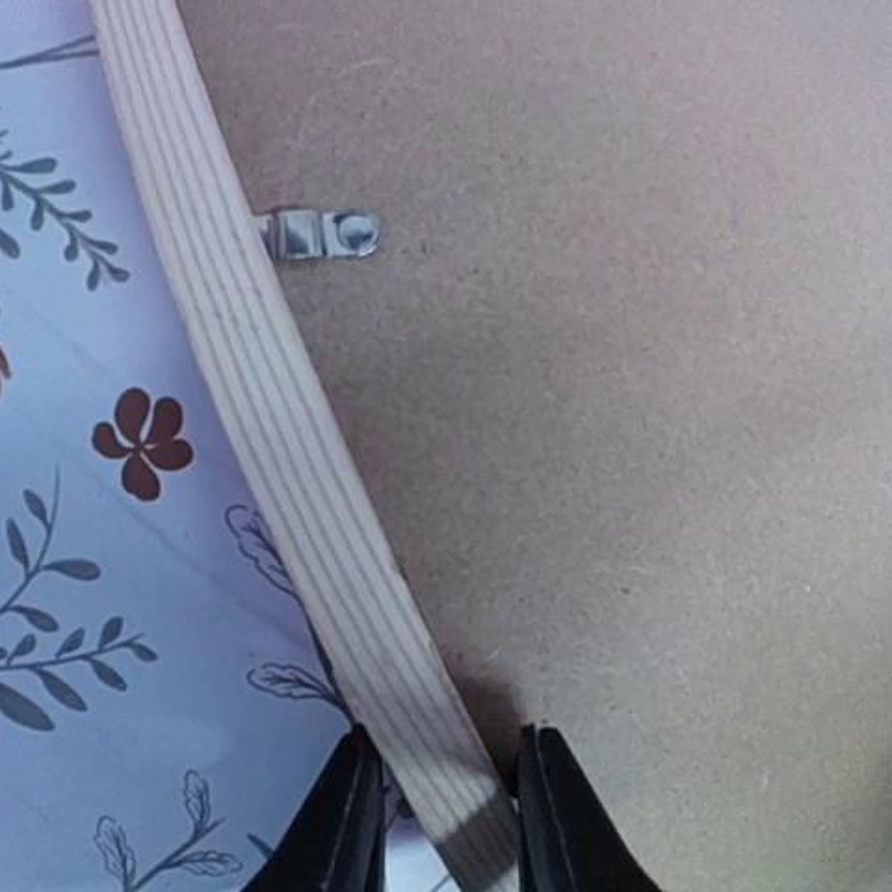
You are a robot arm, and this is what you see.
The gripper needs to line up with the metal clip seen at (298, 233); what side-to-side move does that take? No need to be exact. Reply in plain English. In the left-right direction, the metal clip seen at (298, 233) is displaced from the claw by 1 in left.
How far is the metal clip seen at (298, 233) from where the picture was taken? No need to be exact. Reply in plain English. In this image, the depth of the metal clip seen at (298, 233) is roughly 4 in.
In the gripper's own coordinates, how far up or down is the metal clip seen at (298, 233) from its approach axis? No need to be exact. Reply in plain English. In end-effector coordinates, the vertical delta from the gripper's pointing axis to the metal clip seen at (298, 233) is 3 in up.
